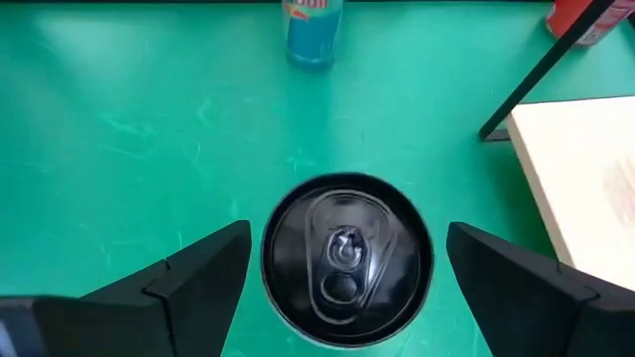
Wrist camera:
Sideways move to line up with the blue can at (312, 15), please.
left by 19 mm
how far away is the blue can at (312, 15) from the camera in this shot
271 mm
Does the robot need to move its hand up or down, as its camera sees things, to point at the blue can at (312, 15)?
up
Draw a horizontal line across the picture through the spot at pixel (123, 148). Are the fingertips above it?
no
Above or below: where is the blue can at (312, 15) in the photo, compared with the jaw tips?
above
